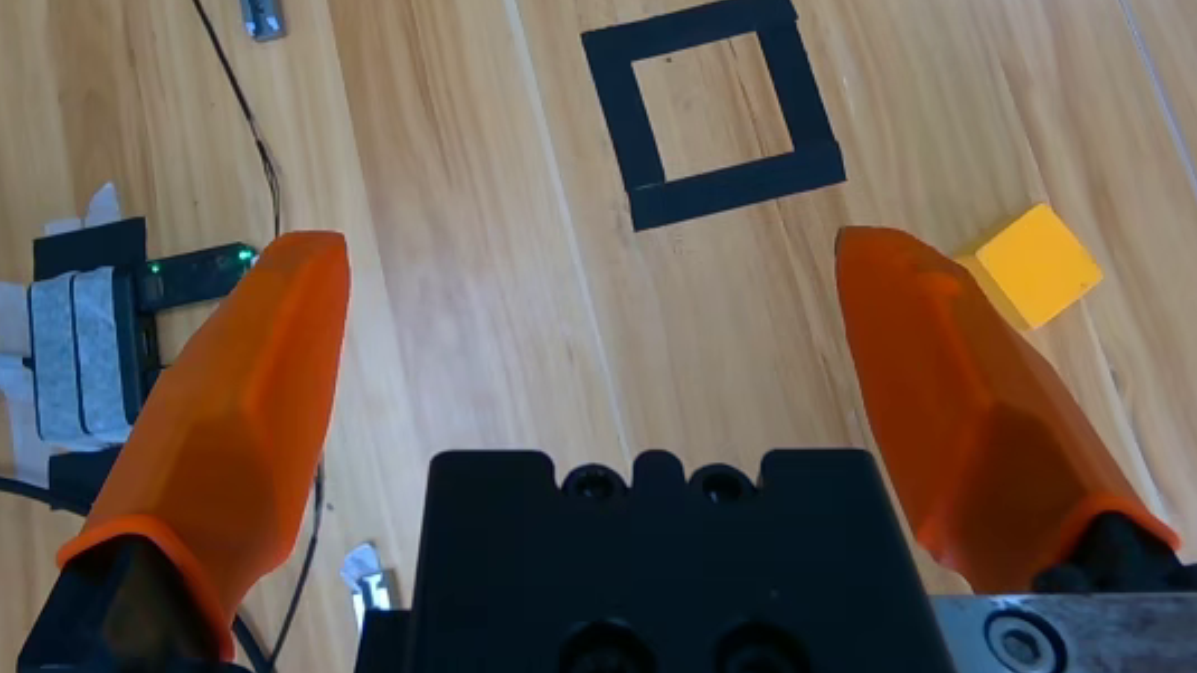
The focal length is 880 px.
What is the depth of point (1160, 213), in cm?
39.9
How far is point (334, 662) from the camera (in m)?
0.382
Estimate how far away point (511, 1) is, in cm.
43.5
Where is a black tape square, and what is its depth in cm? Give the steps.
Pixel: (661, 202)
Edges: (612, 132), (814, 82)
Span in pixels = √((814 − 612)² + (132 − 82)²) = 208 px
Physical span ≈ 10.0 cm
Distance = focal length × physical span / span in pixels = 880 × 10.0 / 208 = 42.3 cm
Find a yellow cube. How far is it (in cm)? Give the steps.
Pixel: (1034, 269)
Edges: (1003, 231), (1064, 308)
Span in pixels = √((1064 − 1003)² + (308 − 231)²) = 98 px
Physical span ≈ 3.9 cm
Distance = focal length × physical span / span in pixels = 880 × 3.9 / 98 = 35.0 cm
